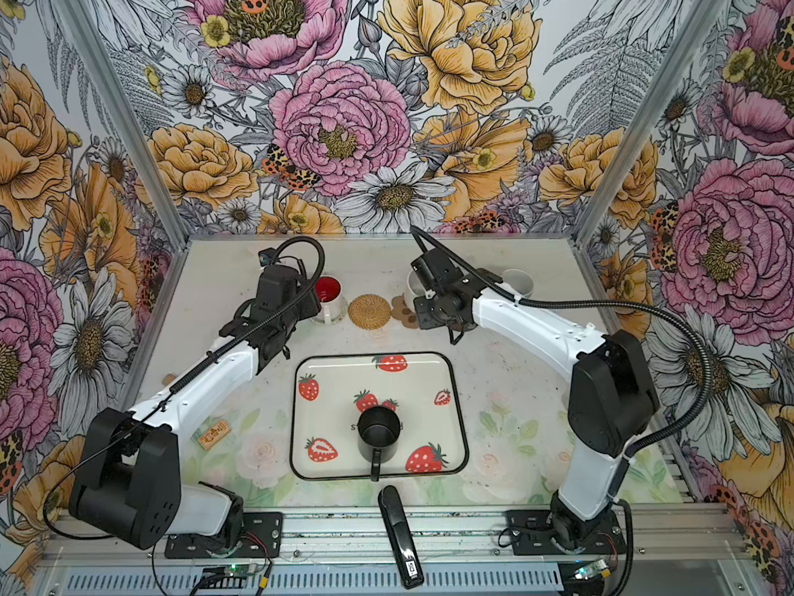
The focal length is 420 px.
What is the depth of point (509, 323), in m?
0.598
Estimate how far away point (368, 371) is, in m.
0.960
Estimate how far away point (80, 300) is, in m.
0.839
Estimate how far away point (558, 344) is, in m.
0.528
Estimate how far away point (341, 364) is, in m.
0.970
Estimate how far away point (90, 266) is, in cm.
87.1
